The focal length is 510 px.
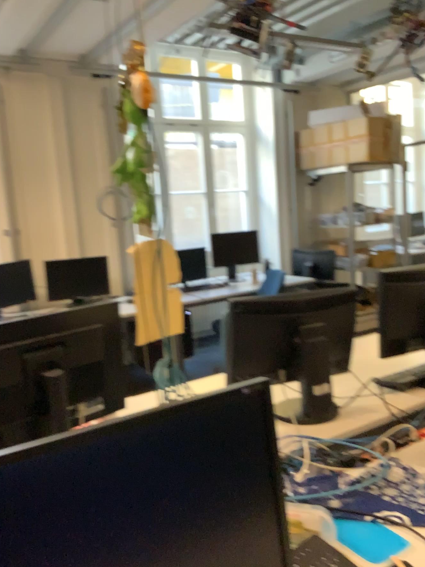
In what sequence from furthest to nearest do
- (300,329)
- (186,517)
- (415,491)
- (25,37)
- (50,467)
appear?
(25,37), (300,329), (415,491), (186,517), (50,467)

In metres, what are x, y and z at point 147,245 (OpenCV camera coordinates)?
(-0.18, -0.11, 1.46)

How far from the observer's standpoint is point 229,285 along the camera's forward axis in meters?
4.74

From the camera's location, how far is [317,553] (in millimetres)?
1109

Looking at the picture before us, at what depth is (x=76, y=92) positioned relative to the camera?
4751 mm

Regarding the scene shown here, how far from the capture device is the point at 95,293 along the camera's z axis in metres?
4.59

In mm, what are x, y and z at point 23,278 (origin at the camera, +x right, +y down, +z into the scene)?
(-1583, -40, 4311)

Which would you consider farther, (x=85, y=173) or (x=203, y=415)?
(x=85, y=173)

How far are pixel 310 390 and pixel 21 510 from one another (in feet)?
4.24

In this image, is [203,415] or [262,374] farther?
[262,374]

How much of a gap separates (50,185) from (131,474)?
427cm

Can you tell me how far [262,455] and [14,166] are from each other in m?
4.25

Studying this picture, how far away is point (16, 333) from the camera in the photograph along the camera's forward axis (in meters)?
1.38

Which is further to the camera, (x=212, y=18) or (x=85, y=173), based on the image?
(x=85, y=173)

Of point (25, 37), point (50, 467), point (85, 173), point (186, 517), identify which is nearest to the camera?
point (50, 467)

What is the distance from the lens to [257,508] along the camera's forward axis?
0.91 metres

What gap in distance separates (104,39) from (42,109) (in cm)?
96

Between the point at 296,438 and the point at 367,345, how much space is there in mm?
985

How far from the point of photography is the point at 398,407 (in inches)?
76.0

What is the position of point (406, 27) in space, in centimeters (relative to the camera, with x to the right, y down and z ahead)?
(78, -102, 205)

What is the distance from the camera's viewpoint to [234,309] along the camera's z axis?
182cm

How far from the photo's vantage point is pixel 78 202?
190 inches

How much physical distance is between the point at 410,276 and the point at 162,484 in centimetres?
155
